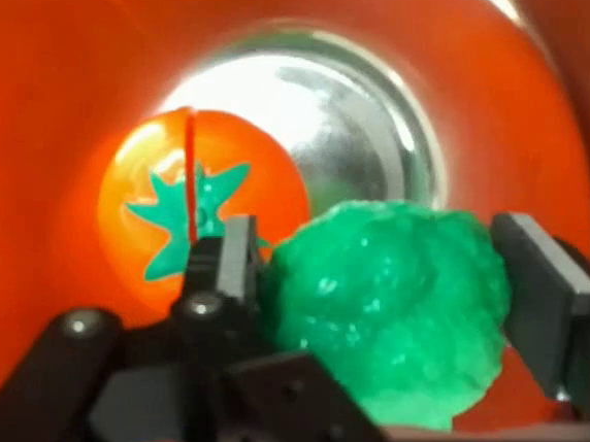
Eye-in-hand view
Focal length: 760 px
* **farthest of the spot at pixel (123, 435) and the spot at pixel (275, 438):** The spot at pixel (123, 435)
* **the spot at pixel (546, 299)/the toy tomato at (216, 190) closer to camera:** The spot at pixel (546, 299)
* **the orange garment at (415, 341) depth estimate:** Not in frame
